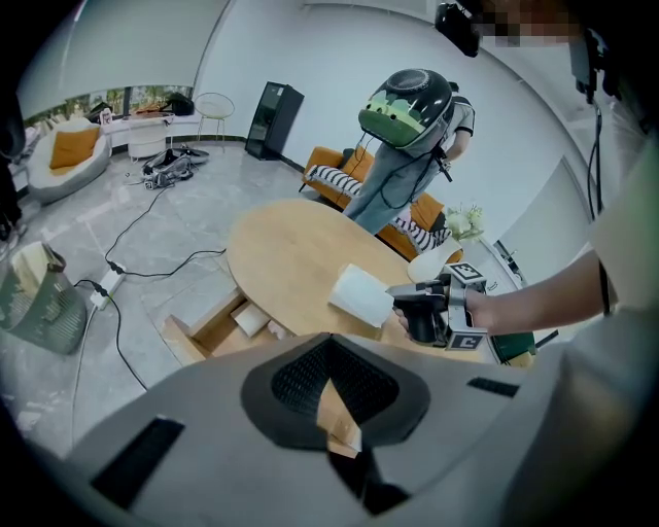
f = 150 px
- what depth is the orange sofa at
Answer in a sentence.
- Judging by eye, the orange sofa is 1584 mm from the camera.
